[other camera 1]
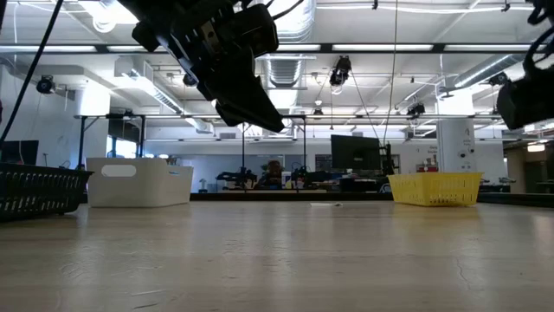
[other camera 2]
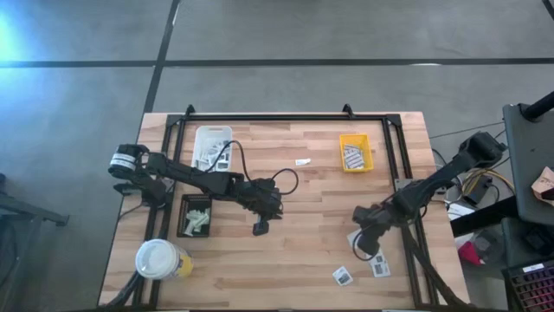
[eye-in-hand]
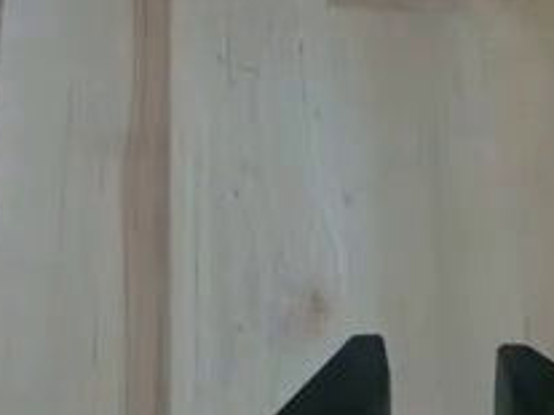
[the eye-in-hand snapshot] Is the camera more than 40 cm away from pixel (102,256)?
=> nope
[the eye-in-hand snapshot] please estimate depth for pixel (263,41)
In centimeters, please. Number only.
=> 24.2
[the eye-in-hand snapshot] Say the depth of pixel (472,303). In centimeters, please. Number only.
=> 21.5
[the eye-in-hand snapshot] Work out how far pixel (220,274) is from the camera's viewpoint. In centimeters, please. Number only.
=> 21.2
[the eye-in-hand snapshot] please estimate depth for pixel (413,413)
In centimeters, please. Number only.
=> 20.1
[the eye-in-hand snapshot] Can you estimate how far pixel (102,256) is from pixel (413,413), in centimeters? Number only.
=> 8.2
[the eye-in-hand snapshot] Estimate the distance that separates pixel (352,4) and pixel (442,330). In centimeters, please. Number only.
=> 9.9
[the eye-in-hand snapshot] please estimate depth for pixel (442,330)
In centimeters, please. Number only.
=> 21.1
